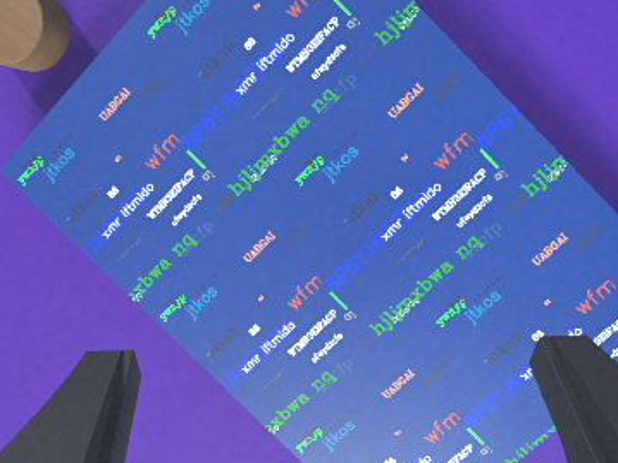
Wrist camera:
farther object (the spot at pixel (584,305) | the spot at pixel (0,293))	The spot at pixel (0,293).
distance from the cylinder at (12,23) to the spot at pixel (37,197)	5.8 centimeters.
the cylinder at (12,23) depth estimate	19.5 centimeters.
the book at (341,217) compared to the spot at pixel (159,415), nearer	The book at (341,217).
